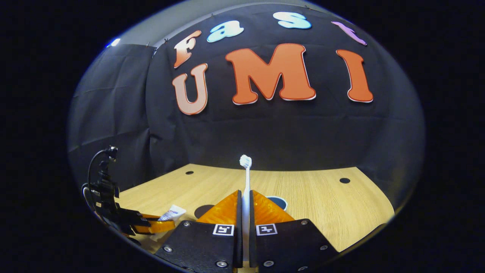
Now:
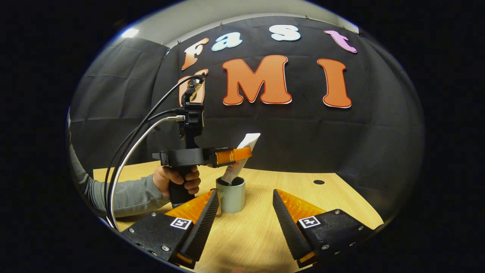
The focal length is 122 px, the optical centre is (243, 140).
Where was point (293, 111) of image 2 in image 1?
[317, 107]
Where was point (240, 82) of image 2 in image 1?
[252, 76]
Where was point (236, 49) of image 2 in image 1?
[238, 38]
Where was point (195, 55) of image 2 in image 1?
[188, 50]
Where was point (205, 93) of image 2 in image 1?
[209, 92]
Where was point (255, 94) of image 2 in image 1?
[273, 90]
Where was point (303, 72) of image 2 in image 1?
[322, 63]
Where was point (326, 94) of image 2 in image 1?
[350, 87]
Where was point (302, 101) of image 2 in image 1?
[326, 96]
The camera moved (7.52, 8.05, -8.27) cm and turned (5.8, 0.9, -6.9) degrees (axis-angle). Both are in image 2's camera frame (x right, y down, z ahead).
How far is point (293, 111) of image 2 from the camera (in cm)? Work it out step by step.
In image 1: (317, 107)
Lens distortion: too large to triangulate
Depth by eye ≈ 50.5 cm
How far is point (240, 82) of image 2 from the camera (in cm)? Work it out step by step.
In image 1: (252, 76)
Lens distortion: too large to triangulate
Depth by eye ≈ 55.2 cm
